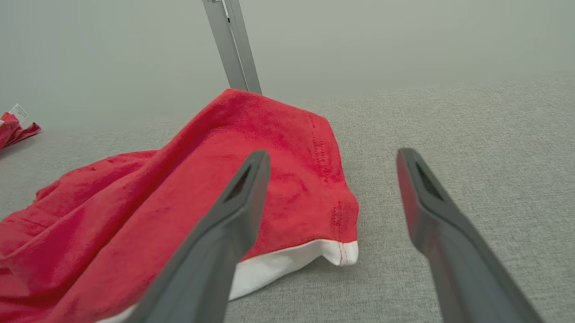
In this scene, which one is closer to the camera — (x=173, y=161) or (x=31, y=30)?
(x=173, y=161)

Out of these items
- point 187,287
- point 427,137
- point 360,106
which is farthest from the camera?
point 360,106

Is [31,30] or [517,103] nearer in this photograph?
[517,103]

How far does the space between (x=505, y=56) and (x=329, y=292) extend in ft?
2.290

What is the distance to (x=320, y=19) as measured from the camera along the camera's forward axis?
65.3 cm

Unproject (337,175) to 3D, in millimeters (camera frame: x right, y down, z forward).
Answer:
(35, 10, 226)

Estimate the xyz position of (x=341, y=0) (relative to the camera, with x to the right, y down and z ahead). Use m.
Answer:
(0.111, -0.328, 0.623)

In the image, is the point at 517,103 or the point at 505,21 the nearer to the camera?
the point at 517,103

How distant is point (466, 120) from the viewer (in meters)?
0.314

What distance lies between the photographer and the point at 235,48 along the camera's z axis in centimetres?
72.0

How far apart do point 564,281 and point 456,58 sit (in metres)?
0.606

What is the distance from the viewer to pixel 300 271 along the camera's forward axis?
21.5 cm

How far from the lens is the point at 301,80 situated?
0.743m

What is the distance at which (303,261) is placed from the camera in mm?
206

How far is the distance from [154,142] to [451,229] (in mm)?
379

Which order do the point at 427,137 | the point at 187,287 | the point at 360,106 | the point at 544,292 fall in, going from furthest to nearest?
the point at 360,106 > the point at 427,137 > the point at 544,292 > the point at 187,287

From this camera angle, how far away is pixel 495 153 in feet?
0.868

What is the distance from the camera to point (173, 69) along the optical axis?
77.0cm

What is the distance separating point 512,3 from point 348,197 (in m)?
0.651

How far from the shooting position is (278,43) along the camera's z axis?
2.286 ft

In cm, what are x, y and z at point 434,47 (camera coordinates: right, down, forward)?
(31.9, -24.6, 64.9)

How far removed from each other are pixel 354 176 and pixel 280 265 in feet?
0.347

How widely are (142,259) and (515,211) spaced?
245mm
